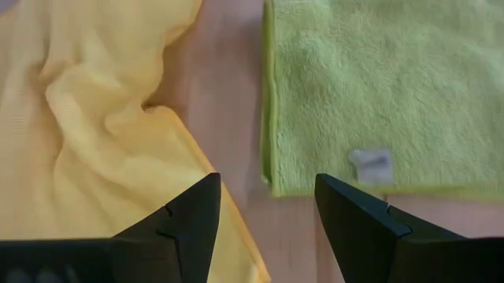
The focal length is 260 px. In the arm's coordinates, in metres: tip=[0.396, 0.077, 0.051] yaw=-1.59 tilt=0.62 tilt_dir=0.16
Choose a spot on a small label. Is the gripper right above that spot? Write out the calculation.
Small label: at (371, 163)
Going straight down, the gripper lands at: (278, 191)
Offset right in the picture ≈ 0.061 m
Offset up in the picture ≈ 0.017 m
Picture right, in the arm's axes = (cos(yaw), sin(yaw)) = (cos(-1.59), sin(-1.59)) = (-0.019, -1.000)
Picture up, in the arm's axes = (-sin(yaw), cos(yaw)) = (1.000, -0.019)
Move = offset right · picture right + offset up · picture up = 0.061 · (-0.019, -1.000) + 0.017 · (1.000, -0.019) = (0.016, -0.061) m
Goal = tip + move = (0.396, 0.077) + (0.016, -0.061) = (0.412, 0.016) m
Distance to move = √(0.016² + (-0.061)²) = 0.063 m
Lined up (within 0.02 m)? 0.063 ≥ 0.02, so no
